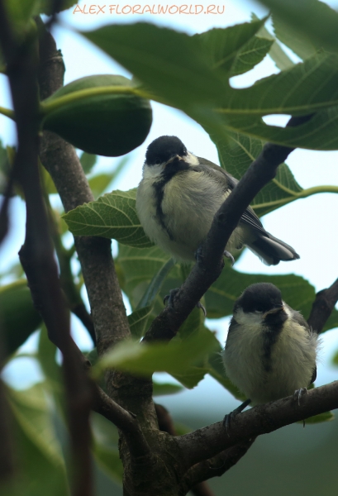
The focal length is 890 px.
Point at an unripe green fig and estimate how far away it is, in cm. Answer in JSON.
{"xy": [99, 116], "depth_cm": 44.2}
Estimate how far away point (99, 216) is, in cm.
57.5
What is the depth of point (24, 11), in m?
0.356
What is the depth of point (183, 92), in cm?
31.3
